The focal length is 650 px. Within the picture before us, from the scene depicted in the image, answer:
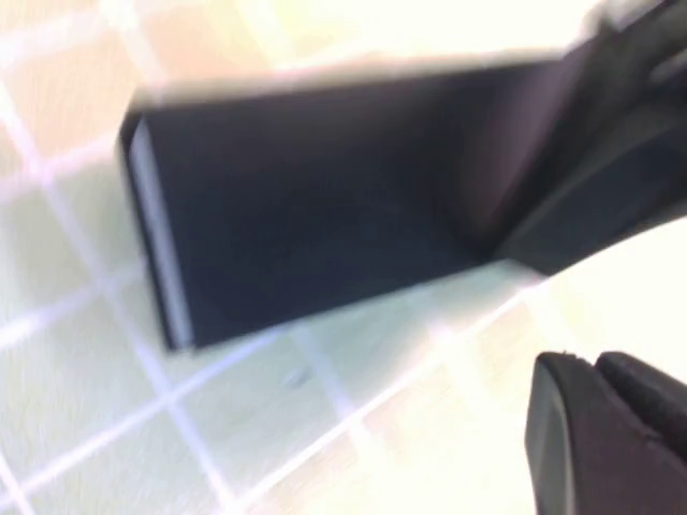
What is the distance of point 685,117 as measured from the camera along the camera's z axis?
0.492 ft

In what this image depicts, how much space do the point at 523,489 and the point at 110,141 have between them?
184 millimetres

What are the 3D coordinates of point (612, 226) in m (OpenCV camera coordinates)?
(0.076, -0.011, 0.183)

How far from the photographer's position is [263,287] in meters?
0.175

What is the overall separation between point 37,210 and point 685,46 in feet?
0.600

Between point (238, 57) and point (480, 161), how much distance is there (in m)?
0.101

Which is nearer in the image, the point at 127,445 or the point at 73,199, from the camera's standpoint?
the point at 127,445

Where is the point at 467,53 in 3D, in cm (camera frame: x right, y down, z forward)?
(5.5, -9.2, 28.1)

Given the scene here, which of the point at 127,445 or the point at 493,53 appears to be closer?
the point at 127,445

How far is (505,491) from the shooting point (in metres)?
0.222

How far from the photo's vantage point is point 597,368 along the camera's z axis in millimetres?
105

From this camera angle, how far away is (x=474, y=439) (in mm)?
223

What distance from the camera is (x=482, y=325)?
23.7 centimetres

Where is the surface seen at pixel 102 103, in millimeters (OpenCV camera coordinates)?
(-80, -55, 220)

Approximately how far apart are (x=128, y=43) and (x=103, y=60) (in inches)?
0.44

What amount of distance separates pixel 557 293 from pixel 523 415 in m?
0.053

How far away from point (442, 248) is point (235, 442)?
8.5 centimetres

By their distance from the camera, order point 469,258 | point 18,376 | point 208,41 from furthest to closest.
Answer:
point 208,41, point 469,258, point 18,376

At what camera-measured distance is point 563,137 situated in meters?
0.168

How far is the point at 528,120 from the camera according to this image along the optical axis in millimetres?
206

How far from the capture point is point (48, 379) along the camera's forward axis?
0.182 meters

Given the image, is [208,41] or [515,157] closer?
[515,157]

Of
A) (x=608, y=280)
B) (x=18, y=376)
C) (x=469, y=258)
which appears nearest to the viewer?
(x=18, y=376)
